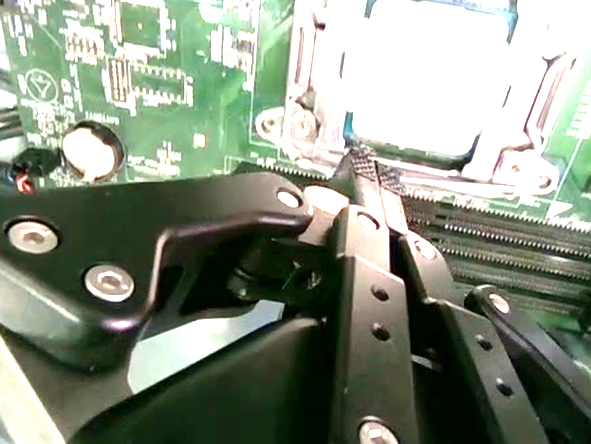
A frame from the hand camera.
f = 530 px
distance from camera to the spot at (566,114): 6 inches
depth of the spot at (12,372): 3 inches
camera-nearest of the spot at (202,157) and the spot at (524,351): the spot at (524,351)
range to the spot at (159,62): 7 inches
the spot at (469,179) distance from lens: 7 inches
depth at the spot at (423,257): 5 inches
